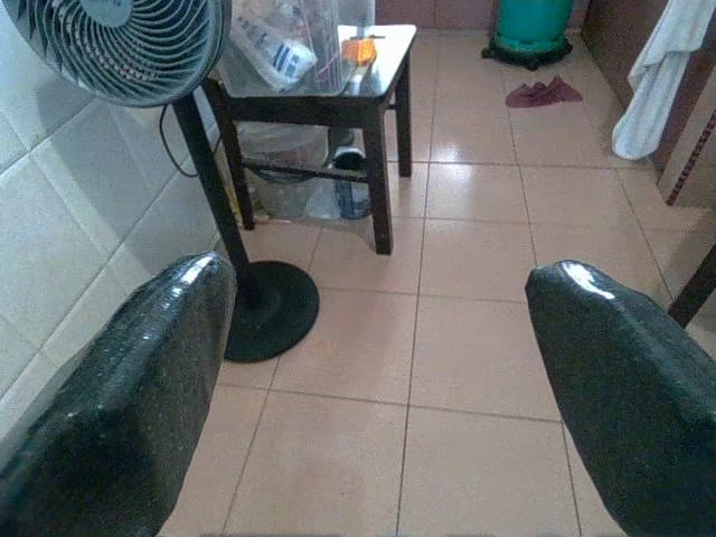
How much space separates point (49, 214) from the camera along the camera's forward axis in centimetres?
67.6

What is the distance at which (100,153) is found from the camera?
0.765m

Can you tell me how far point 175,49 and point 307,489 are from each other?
27.00 inches

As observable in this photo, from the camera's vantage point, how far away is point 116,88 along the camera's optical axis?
558 millimetres

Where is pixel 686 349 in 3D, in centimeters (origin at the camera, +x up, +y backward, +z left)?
(-1.2, -6.5, -4.6)

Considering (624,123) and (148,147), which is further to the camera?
(624,123)

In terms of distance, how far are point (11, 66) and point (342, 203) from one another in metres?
0.706

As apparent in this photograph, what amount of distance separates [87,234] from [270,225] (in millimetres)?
515

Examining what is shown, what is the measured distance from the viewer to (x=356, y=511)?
0.737 meters

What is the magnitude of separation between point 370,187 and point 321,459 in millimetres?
544

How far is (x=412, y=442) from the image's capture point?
2.632ft

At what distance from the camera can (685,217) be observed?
1.118 metres

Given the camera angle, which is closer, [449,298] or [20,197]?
[20,197]

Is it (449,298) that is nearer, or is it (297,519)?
(297,519)

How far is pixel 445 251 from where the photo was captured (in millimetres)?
1092

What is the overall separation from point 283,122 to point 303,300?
0.373m

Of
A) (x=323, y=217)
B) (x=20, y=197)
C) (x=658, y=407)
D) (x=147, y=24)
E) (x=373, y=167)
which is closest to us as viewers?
(x=658, y=407)

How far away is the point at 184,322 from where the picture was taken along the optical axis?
0.074 meters

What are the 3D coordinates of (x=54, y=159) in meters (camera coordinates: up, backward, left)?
(0.158, -0.680, 0.461)

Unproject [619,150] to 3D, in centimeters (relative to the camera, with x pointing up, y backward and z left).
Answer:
(32.7, -130.5, -74.4)

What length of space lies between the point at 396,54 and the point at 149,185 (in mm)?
572

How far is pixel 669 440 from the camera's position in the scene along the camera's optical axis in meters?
0.060

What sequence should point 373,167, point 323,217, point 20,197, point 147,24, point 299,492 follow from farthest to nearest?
point 323,217
point 373,167
point 299,492
point 20,197
point 147,24
